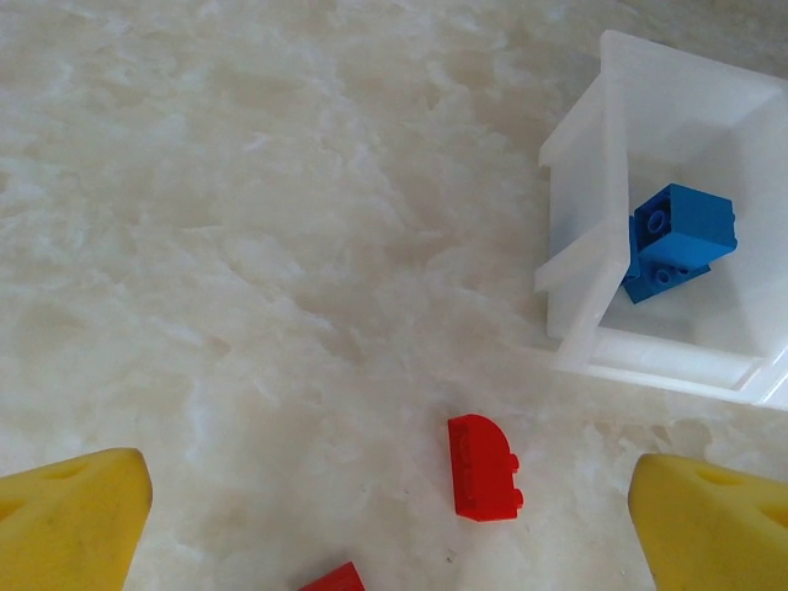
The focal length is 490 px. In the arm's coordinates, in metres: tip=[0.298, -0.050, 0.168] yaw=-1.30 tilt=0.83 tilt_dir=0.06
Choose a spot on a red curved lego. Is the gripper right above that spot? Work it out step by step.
Red curved lego: at (485, 467)
Spot straight below the gripper: (315, 476)
Gap right in the image ≈ 0.076 m
Gap up in the image ≈ 0.005 m
Image right, in the arm's axes = (cos(yaw), sin(yaw)) = (cos(-1.30), sin(-1.30)) = (0.267, -0.964)
Image up, in the arm's axes = (-sin(yaw), cos(yaw)) = (0.964, 0.267)
Move = gap right * image right + gap up * image up = 0.076 * (0.267, -0.964) + 0.005 * (0.964, 0.267) = (0.025, -0.072) m
Target = tip + move = (0.298, -0.050) + (0.025, -0.072) = (0.323, -0.122) m
Length of the move = sqrt(0.025^2 + (-0.072)^2) = 0.076 m
Lined up (within 0.02 m)? 0.076 >= 0.02, so no
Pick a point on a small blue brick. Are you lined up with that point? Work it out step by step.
Small blue brick: at (682, 224)
Spot straight below the gripper: (315, 476)
Gap right in the image ≈ 0.182 m
Gap up in the image ≈ 0.127 m
Image right, in the arm's axes = (cos(yaw), sin(yaw)) = (cos(-1.30), sin(-1.30)) = (0.267, -0.964)
Image up, in the arm's axes = (-sin(yaw), cos(yaw)) = (0.964, 0.267)
Move = gap right * image right + gap up * image up = 0.182 * (0.267, -0.964) + 0.127 * (0.964, 0.267) = (0.171, -0.142) m
Target = tip + move = (0.298, -0.050) + (0.171, -0.142) = (0.469, -0.192) m
Length of the move = sqrt(0.171^2 + (-0.142)^2) = 0.222 m
Lined up (within 0.02 m)? 0.222 >= 0.02, so no
